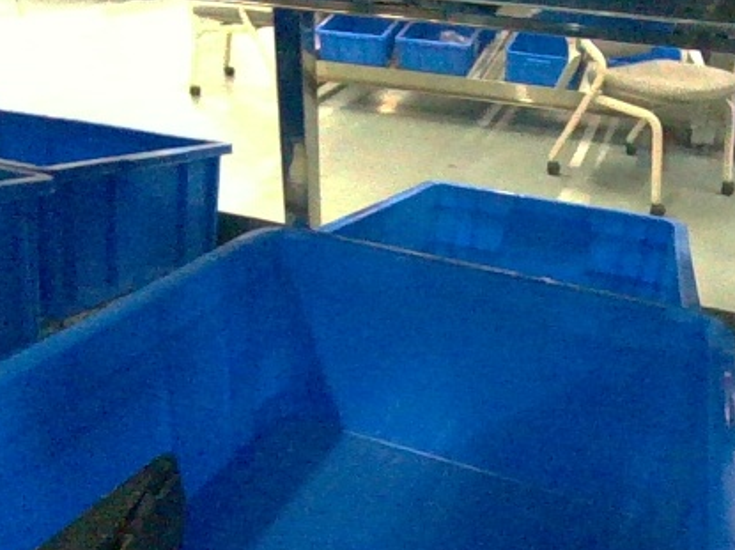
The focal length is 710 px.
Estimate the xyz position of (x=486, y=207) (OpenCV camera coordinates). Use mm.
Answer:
(155, -87, 929)

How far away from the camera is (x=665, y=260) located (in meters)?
0.850

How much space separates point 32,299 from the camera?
0.740 metres

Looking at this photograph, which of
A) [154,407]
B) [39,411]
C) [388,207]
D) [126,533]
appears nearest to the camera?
[126,533]

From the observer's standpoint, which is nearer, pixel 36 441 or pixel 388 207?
pixel 36 441

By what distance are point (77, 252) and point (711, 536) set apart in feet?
2.409

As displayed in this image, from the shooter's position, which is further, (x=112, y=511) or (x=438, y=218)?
(x=438, y=218)

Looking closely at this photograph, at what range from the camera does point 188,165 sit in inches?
38.63

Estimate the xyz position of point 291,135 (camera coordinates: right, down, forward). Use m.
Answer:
(-0.101, -0.186, 0.974)

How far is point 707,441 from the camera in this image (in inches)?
12.55

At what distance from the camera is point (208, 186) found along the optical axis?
3.423 ft

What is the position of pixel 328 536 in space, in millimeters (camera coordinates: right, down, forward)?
(-26, 175, 466)

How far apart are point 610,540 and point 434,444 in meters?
0.145

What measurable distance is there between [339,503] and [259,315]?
14.5cm

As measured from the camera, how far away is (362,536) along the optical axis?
467 mm

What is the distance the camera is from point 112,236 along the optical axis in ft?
2.864

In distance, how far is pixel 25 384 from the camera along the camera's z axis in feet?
1.080

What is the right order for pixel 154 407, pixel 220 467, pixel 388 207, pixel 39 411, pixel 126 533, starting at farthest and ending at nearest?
pixel 388 207 > pixel 220 467 > pixel 154 407 > pixel 39 411 > pixel 126 533

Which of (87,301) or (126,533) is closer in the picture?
(126,533)

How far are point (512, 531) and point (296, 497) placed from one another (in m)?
0.153

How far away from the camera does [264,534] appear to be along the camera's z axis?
1.520ft

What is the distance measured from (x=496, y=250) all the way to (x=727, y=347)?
0.532 m

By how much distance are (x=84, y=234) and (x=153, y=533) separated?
796 mm
